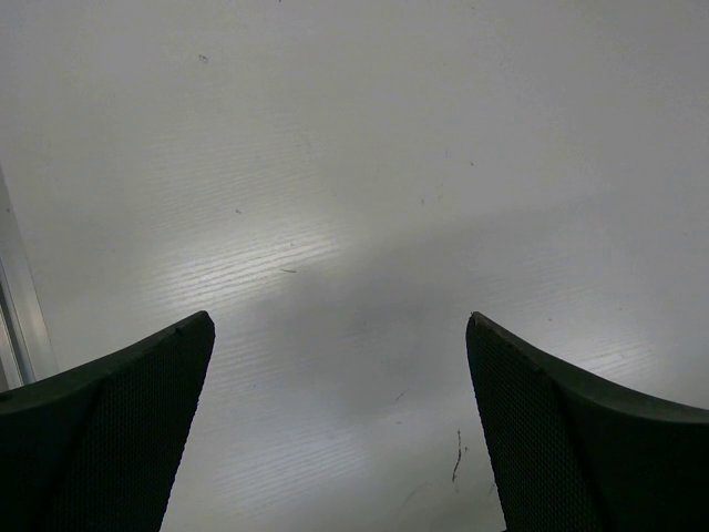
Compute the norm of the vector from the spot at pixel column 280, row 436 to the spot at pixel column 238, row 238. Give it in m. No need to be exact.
I get 0.15 m.
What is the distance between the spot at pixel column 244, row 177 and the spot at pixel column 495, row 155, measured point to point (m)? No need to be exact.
That's roughly 0.19 m.
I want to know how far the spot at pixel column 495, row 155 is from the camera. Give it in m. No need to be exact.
Maybe 0.34 m.
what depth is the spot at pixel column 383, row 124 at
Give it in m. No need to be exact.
0.33 m.
